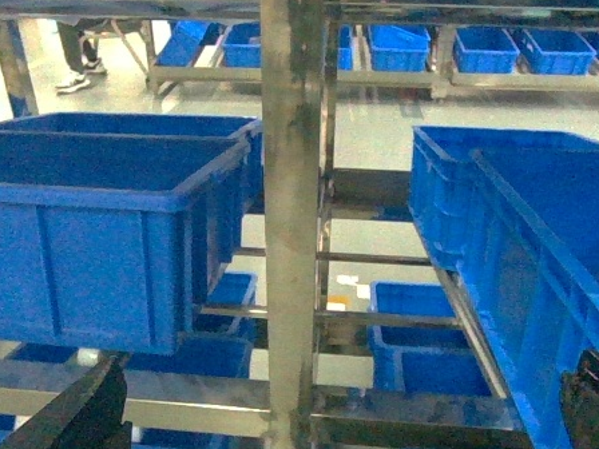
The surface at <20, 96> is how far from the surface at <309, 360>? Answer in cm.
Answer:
About 93.8 cm apart.
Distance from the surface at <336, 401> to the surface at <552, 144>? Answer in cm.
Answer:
Roughly 79.4 cm in a straight line.
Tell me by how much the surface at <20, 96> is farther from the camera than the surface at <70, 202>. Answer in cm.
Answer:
Approximately 61.3 cm.
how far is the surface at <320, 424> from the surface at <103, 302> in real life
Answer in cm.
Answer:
Around 23.7 cm, point to point.
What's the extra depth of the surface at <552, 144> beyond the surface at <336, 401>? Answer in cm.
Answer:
About 56.3 cm.
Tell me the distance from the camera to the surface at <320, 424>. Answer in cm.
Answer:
The camera is 48.3 cm from the surface at <320, 424>.
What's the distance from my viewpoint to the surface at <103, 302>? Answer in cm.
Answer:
Depth: 52.4 cm.
